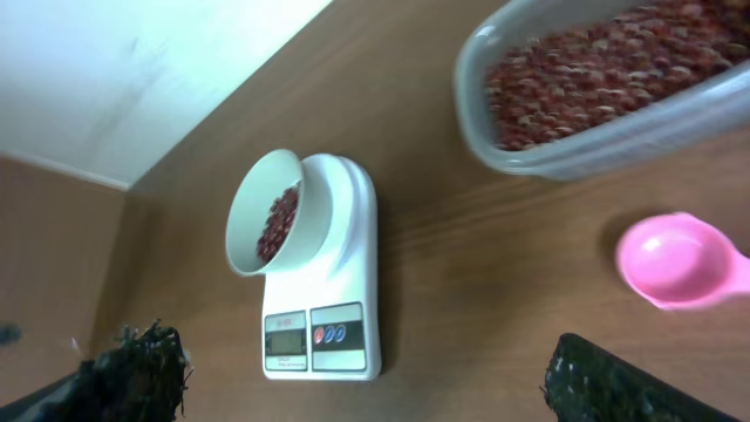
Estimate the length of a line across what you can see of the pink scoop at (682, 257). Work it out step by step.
True size ≈ 4.7 cm
Edges: (680, 213), (685, 307)
Size in pixels = √((685 - 680)² + (307 - 213)²) = 94 px
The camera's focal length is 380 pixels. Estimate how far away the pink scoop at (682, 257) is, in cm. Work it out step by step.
Depth = focal length × true size / size in pixels = 380 × 4.7 / 94 = 19.0 cm
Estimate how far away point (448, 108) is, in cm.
35.3
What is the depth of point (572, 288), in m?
0.237
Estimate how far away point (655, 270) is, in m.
0.201
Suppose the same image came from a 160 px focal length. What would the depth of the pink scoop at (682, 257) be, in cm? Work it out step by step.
Depth = focal length × true size / size in pixels = 160 × 4.7 / 94 = 8.0 cm
